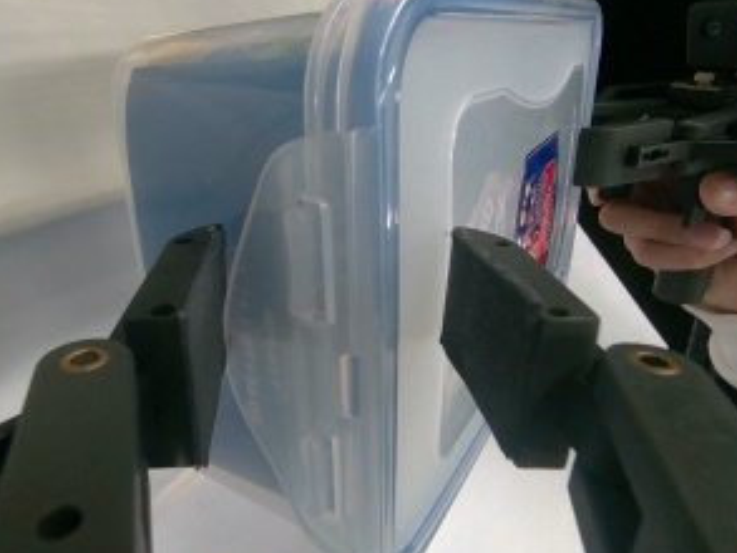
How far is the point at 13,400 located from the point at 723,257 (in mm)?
308

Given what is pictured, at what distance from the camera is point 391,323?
0.098 meters

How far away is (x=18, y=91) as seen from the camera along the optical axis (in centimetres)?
18.3

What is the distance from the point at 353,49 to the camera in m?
0.088

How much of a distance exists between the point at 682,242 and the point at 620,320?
0.267 metres

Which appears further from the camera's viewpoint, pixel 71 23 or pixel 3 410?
pixel 71 23

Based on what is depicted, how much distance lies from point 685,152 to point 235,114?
0.196m

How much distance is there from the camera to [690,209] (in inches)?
10.30

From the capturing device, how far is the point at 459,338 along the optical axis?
10.5 centimetres

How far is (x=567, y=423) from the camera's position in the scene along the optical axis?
0.083m

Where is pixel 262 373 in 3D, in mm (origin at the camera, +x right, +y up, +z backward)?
(-23, -21, -114)

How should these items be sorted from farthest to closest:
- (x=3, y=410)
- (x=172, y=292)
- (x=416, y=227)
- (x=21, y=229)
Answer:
1. (x=21, y=229)
2. (x=3, y=410)
3. (x=416, y=227)
4. (x=172, y=292)

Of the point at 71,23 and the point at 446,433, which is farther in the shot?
the point at 71,23

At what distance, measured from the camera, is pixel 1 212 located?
160 millimetres

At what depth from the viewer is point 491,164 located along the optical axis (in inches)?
6.52

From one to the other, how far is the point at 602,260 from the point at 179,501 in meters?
0.514

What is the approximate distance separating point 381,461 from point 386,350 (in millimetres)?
23

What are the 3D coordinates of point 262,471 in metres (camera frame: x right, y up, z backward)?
(-0.027, -0.050, -0.138)

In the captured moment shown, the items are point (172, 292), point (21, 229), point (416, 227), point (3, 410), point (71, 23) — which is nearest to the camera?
point (172, 292)

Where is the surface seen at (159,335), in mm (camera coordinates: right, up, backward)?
(-29, -8, -73)

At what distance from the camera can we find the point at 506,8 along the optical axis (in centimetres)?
13.5

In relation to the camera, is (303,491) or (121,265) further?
(121,265)

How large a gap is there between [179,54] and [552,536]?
0.292 m
